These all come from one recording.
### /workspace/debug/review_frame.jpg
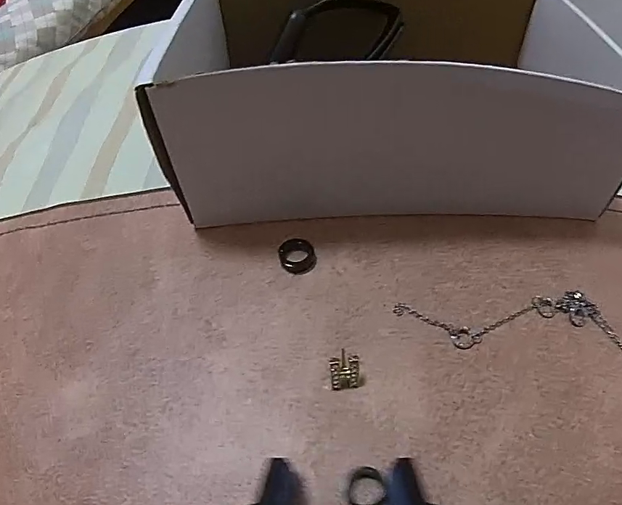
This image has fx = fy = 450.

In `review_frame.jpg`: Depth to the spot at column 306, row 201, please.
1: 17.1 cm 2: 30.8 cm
1
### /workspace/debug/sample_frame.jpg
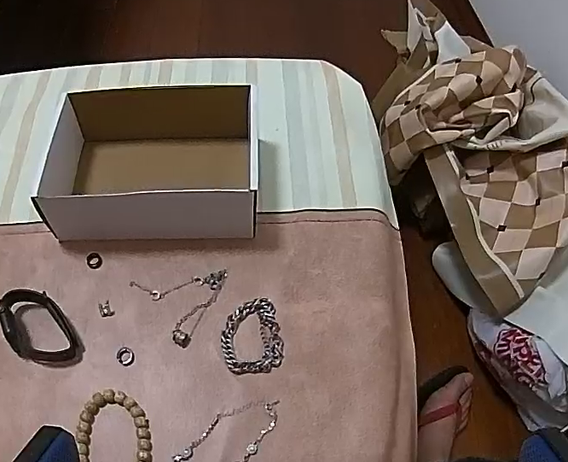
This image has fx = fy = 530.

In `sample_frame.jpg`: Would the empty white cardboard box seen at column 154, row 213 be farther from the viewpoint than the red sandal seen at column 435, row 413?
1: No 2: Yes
1
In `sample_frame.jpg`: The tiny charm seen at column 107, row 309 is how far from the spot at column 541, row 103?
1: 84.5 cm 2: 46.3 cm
1
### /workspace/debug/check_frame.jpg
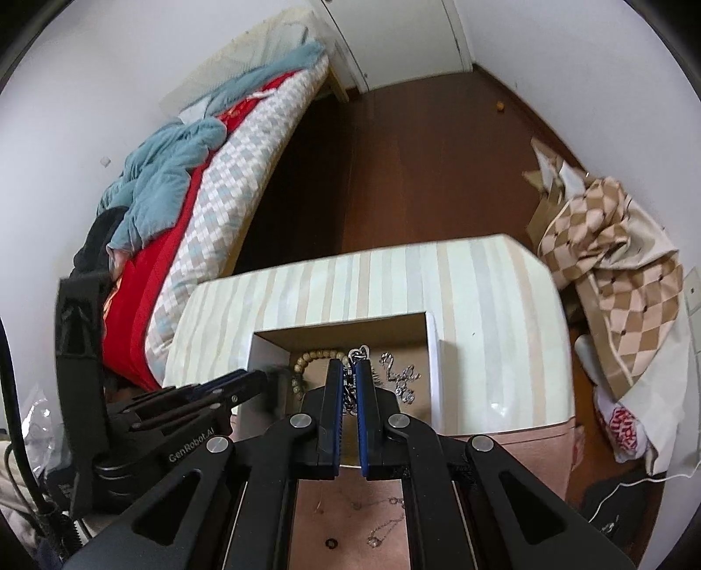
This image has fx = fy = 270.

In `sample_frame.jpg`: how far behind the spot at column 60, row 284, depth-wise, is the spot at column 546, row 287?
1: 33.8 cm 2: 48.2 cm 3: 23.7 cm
1
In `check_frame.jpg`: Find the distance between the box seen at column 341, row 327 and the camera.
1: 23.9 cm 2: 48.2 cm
1
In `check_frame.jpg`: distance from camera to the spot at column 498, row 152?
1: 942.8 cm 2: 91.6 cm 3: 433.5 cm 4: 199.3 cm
2
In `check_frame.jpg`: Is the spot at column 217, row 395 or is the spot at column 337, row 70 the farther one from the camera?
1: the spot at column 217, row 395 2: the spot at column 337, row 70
2
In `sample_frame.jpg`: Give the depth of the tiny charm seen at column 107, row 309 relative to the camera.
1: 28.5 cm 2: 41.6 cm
2
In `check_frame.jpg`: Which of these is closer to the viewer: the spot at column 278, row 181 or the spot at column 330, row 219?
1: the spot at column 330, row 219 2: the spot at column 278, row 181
1
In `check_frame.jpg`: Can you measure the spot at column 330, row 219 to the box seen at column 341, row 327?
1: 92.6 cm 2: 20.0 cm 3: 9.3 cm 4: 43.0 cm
1
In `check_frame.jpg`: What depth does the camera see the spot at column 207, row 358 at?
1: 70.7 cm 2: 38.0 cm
2
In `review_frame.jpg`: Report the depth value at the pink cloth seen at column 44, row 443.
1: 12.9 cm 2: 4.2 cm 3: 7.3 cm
1
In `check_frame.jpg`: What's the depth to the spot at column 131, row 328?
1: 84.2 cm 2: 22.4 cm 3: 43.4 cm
3
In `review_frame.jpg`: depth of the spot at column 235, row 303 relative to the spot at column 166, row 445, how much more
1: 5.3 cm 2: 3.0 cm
2
